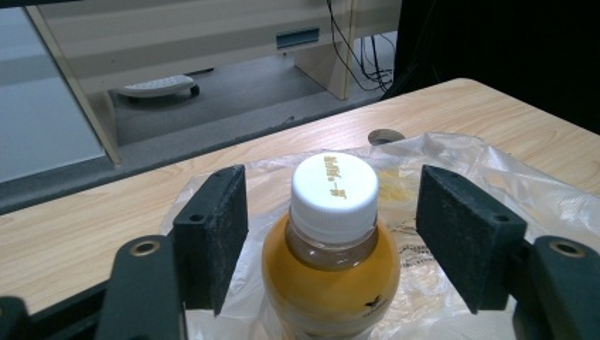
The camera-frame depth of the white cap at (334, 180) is 10.2 cm.
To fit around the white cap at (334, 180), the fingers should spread 2.7 cm.
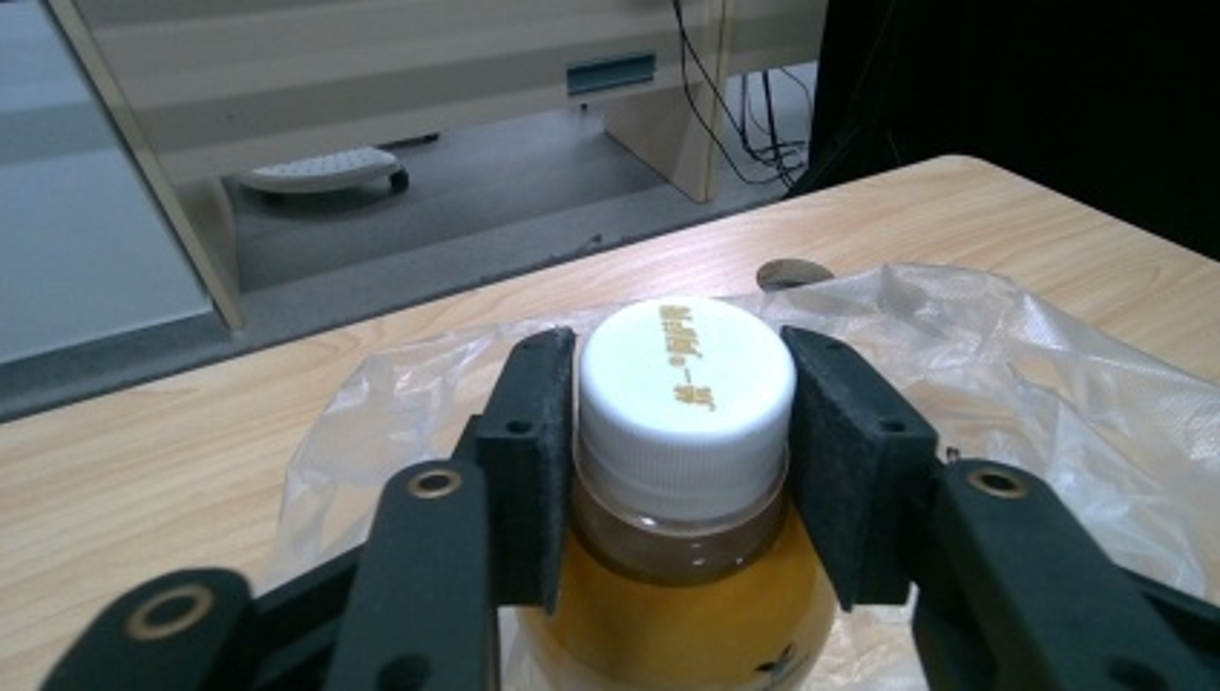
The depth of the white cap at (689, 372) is 8.6 cm.
